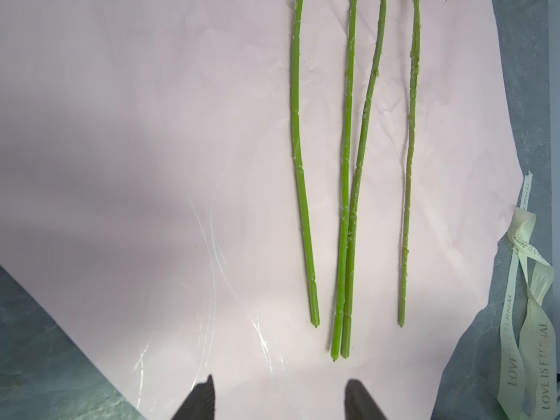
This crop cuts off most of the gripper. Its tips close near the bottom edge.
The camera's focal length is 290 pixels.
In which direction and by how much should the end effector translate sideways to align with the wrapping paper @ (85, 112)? 9 cm left
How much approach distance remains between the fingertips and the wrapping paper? 8 cm
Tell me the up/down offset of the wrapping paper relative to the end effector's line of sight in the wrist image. 7 cm up
